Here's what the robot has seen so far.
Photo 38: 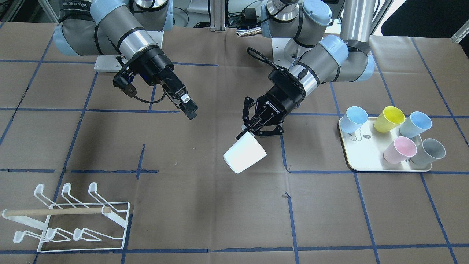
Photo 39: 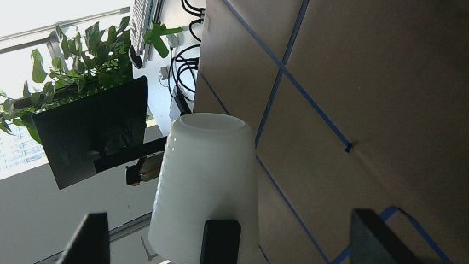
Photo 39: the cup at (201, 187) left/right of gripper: left
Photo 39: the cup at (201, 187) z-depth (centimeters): 24.4
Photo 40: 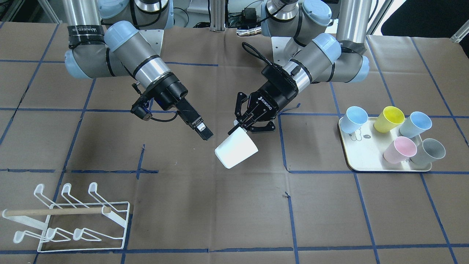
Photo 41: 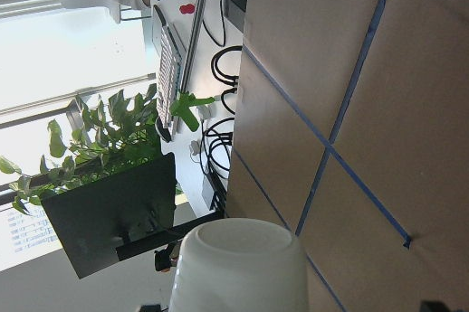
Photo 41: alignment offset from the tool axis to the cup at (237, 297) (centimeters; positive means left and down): (2.0, -0.3)
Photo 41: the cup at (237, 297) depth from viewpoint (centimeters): 16.6
